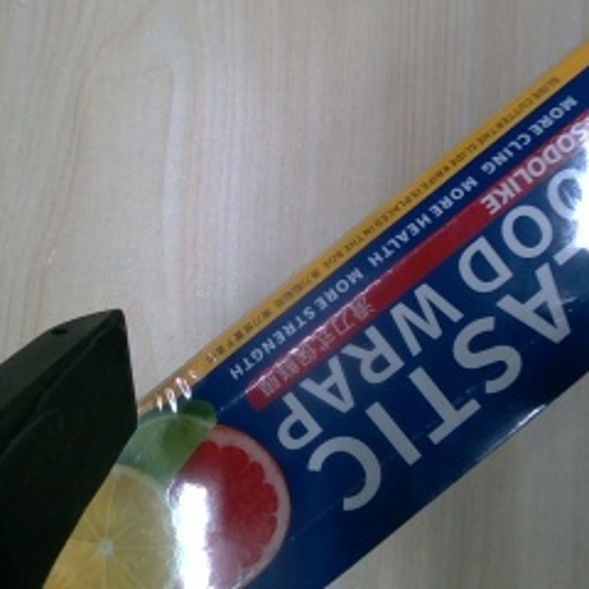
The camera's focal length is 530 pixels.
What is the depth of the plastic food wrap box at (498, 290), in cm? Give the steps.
Actual size ≈ 4.9 cm
Edges: (413, 185), (572, 382)
Apparent size = sqrt((572 - 413)^2 + (382 - 185)^2) = 253 px
Depth = focal length * actual size / apparent size = 530 * 4.9 / 253 = 10.3 cm
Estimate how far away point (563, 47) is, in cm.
16.8
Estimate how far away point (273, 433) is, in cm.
10.1
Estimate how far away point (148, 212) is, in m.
0.16
